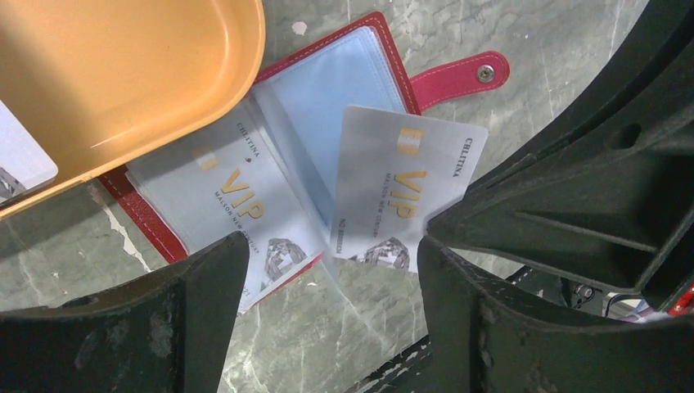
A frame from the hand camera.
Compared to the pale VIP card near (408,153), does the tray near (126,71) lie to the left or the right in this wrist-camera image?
Left.
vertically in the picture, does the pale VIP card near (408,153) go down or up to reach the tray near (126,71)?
Up.
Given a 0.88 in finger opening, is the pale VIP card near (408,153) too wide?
Yes.
